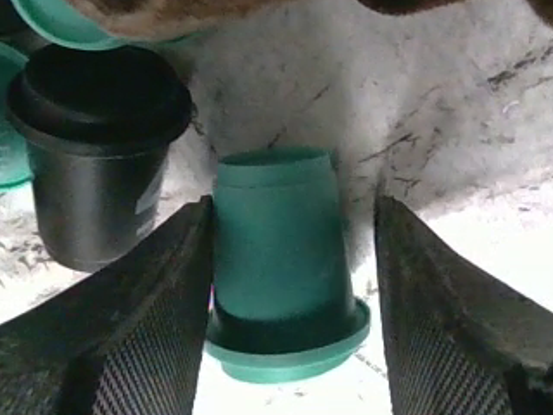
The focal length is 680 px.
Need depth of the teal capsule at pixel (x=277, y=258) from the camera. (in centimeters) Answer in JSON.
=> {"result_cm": 13.5}
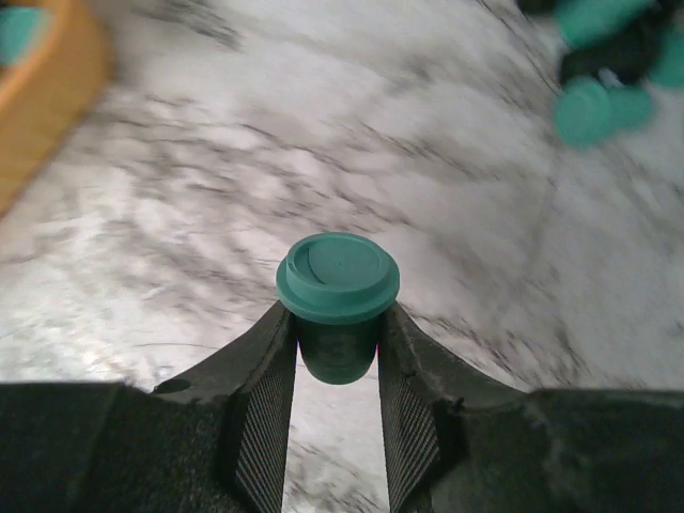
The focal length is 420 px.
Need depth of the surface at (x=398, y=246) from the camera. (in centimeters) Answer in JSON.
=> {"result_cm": 25.2}
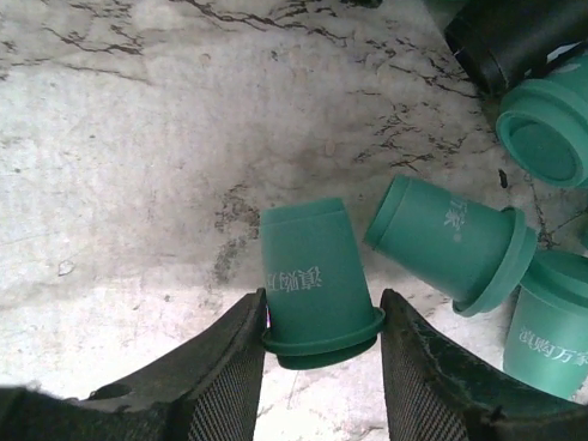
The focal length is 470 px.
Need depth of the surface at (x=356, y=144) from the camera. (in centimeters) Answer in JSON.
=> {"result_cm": 15.1}
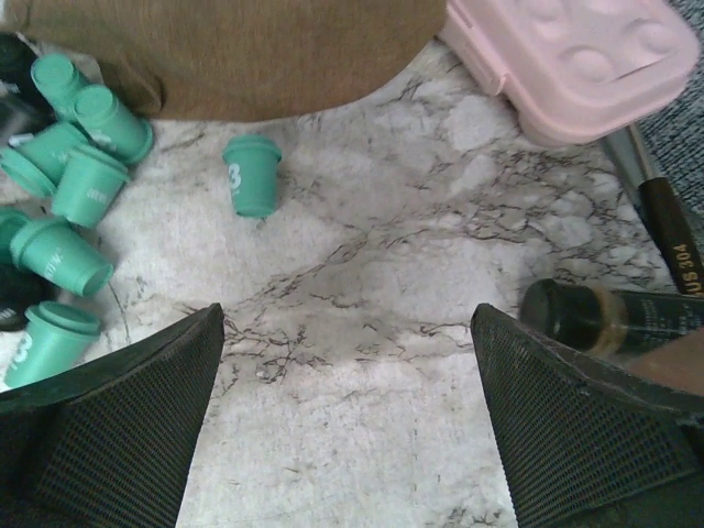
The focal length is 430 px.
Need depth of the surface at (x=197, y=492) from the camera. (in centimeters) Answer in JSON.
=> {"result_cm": 22.4}
